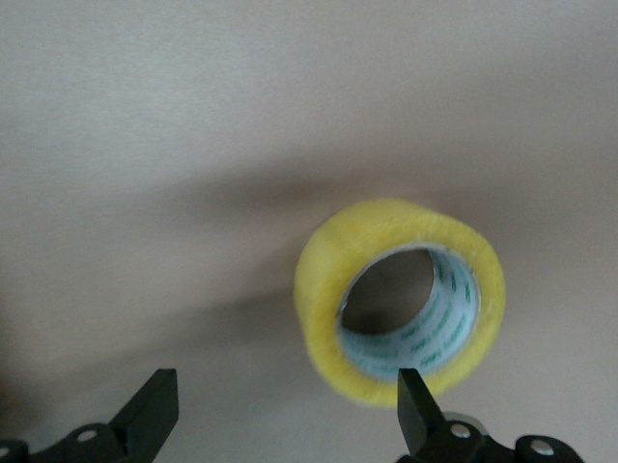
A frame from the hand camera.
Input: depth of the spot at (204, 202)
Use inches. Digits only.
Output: 8.0
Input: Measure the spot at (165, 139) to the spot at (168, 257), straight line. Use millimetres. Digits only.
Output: 64
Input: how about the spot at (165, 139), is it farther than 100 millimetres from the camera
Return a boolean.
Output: true
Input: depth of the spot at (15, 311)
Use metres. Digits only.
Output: 0.197
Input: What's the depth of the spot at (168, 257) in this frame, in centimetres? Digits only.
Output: 20.7
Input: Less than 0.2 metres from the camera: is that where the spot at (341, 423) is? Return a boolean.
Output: false
